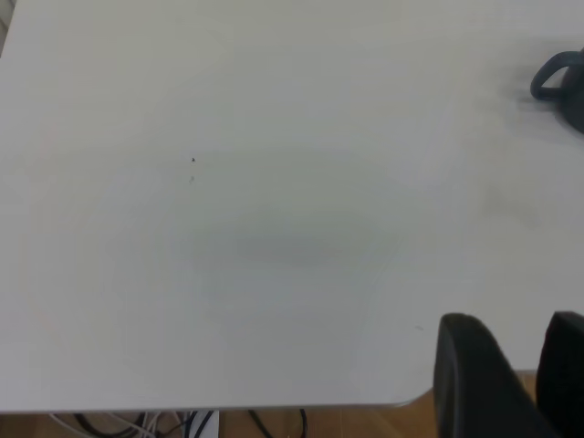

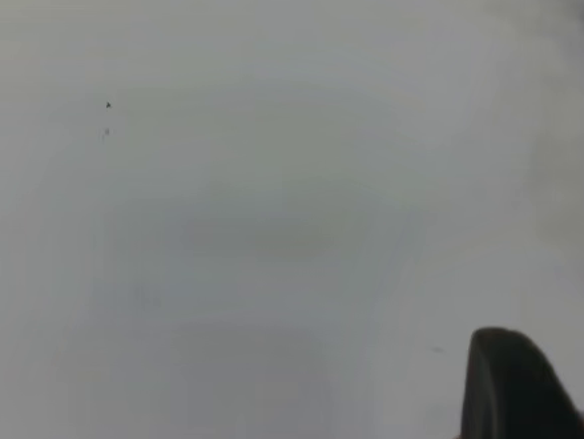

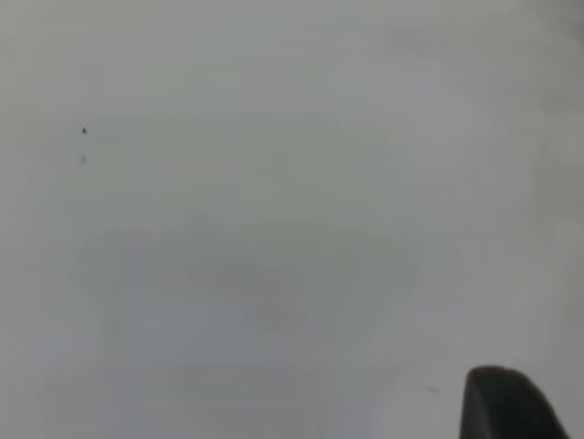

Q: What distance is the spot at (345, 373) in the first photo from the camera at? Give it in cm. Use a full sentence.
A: Measured from the camera, the spot at (345, 373) in the first photo is 46.0 centimetres away.
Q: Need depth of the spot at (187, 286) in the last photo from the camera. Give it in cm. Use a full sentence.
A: The distance from the camera to the spot at (187, 286) in the last photo is 50.2 centimetres.
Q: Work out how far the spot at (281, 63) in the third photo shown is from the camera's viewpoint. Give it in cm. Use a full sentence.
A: The range from the camera to the spot at (281, 63) in the third photo shown is 57.7 centimetres.
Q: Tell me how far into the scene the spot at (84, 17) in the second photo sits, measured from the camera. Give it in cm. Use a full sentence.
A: The depth at the spot at (84, 17) in the second photo is 57.7 centimetres.
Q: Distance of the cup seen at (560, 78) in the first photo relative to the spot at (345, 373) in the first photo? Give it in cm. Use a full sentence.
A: The actual distance between the spot at (345, 373) in the first photo and the cup seen at (560, 78) in the first photo is close to 38.3 centimetres.
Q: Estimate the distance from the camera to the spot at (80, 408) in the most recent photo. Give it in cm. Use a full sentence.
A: The depth at the spot at (80, 408) in the most recent photo is 46.7 centimetres.
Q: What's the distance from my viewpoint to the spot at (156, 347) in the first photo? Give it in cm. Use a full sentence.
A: The distance from the camera to the spot at (156, 347) in the first photo is 47.1 centimetres.
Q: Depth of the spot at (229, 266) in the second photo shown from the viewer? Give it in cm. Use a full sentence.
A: The range from the camera to the spot at (229, 266) in the second photo shown is 50.0 centimetres.
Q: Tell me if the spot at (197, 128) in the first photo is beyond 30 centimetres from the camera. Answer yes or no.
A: yes
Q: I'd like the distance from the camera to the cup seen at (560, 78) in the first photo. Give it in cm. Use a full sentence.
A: In camera coordinates, the cup seen at (560, 78) in the first photo has a depth of 58.7 centimetres.
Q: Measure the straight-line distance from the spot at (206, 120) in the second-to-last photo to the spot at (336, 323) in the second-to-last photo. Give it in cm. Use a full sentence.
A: The vector from the spot at (206, 120) in the second-to-last photo to the spot at (336, 323) in the second-to-last photo has a length of 16.4 centimetres.
